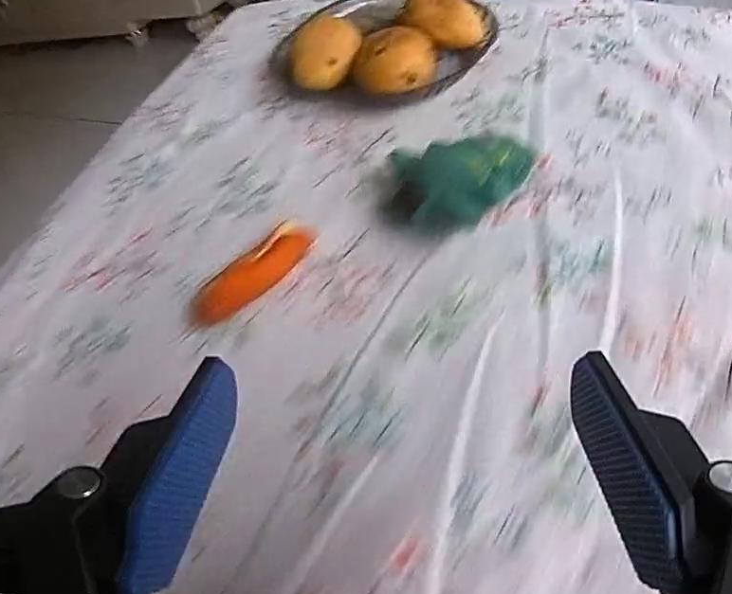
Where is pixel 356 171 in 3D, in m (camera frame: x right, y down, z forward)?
(-0.005, -0.066, 0.300)

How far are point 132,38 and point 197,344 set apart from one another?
1738 millimetres

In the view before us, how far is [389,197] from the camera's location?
281 millimetres

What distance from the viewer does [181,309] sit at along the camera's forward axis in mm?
256

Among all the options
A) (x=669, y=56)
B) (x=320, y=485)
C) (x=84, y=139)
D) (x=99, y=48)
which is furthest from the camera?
(x=99, y=48)

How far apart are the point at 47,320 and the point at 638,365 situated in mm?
268

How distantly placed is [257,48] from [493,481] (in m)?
0.366

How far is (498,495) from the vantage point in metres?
0.176

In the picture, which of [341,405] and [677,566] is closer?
[677,566]

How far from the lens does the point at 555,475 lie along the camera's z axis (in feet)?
0.579

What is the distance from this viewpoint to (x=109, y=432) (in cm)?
21.7

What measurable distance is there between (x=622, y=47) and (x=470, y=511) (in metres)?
0.310

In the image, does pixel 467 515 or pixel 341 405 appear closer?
pixel 467 515

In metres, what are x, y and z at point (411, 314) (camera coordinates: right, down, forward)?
(0.018, 0.007, 0.233)

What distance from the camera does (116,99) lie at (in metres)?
1.419

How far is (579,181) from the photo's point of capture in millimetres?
263

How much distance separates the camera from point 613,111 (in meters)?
0.293

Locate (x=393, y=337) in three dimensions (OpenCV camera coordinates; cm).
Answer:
(1.0, 1.6, 22.7)

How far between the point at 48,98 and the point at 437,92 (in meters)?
1.689

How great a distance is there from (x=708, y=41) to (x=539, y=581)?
35.6 cm

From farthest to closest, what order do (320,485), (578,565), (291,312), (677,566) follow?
1. (291,312)
2. (320,485)
3. (578,565)
4. (677,566)

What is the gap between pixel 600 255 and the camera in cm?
23.1

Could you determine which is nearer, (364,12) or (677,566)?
(677,566)
